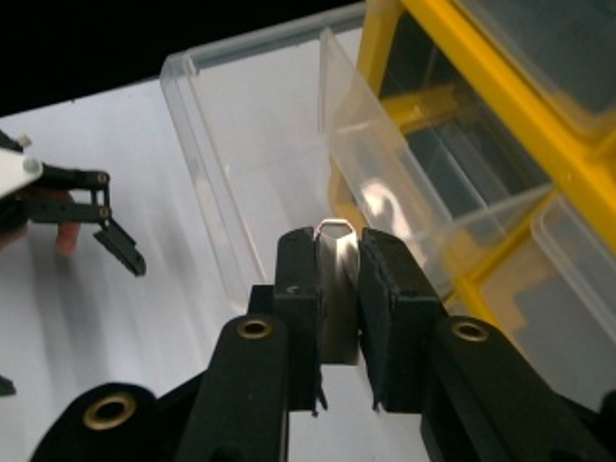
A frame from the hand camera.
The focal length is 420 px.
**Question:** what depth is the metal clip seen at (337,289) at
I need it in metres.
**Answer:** 0.092 metres from the camera.

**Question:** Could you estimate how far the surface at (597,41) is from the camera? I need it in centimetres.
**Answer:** Close to 12.5 centimetres.

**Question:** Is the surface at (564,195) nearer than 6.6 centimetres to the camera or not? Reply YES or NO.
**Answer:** NO

